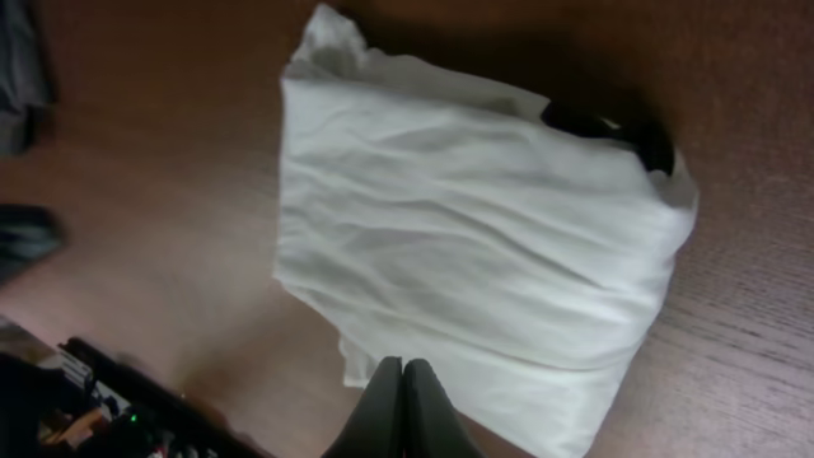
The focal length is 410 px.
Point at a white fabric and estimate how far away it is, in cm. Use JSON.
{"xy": [485, 233], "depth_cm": 18.4}
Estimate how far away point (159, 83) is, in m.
0.331
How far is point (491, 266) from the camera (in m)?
0.187
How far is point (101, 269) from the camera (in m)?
0.483
